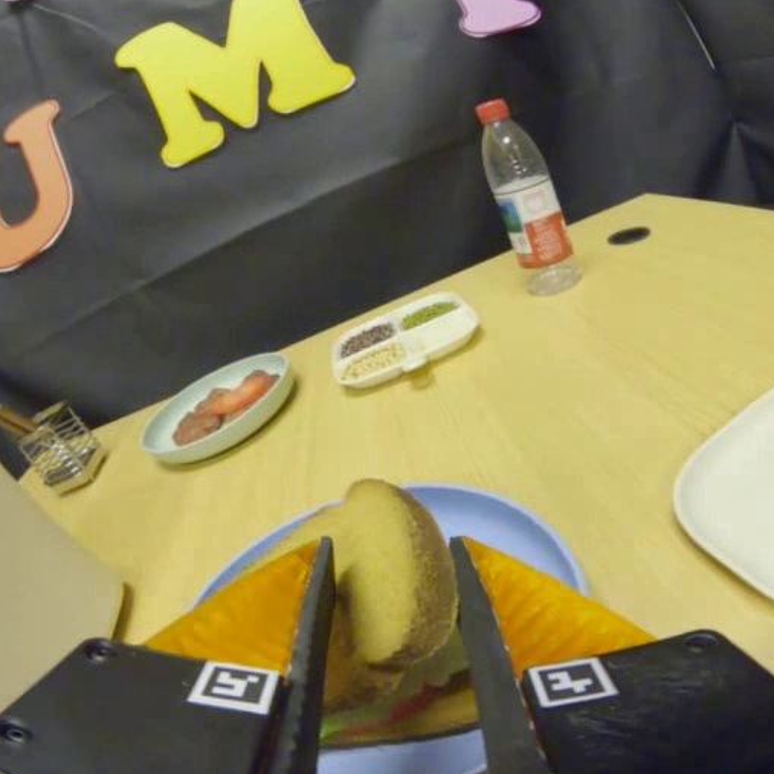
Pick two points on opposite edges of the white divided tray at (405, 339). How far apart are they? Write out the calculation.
Physical size ≈ 16.7 cm
Edge pixels: (333, 371), (474, 309)
Size in pixels = √((474 - 333)² + (371 - 309)²) = 154 px
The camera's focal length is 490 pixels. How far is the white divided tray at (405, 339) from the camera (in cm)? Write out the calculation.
Depth = focal length × physical size / size in pixels = 490 × 16.7 / 154 = 53.1 cm
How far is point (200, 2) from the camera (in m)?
0.631
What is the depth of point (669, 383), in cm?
29.1
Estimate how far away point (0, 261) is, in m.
0.673
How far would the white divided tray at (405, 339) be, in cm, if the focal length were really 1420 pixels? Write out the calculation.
Depth = focal length × physical size / size in pixels = 1420 × 16.7 / 154 = 154.0 cm
